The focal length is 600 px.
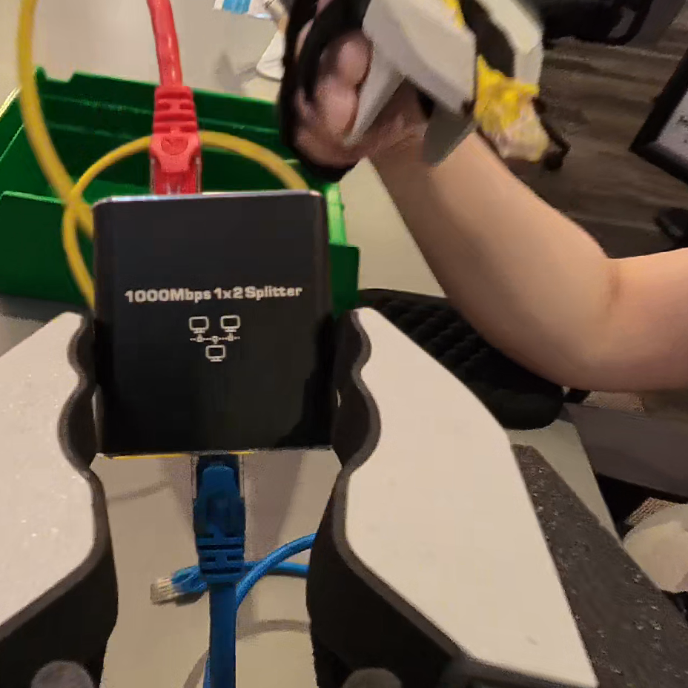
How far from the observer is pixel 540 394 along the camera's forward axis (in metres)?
0.499

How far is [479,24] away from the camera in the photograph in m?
0.233

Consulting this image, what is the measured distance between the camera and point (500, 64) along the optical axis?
8.58 inches

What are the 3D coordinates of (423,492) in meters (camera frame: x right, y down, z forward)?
(0.010, 0.021, 0.085)

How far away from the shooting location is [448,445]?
0.095m

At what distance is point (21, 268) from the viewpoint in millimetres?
410

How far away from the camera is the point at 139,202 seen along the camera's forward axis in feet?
0.409

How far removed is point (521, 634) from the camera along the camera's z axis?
6.9 centimetres

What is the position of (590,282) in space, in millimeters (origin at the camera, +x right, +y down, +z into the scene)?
(166, -42, 469)

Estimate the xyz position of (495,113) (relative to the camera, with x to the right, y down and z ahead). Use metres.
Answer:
(0.042, -0.069, 0.194)

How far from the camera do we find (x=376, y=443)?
0.094 meters

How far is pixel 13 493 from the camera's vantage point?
72mm
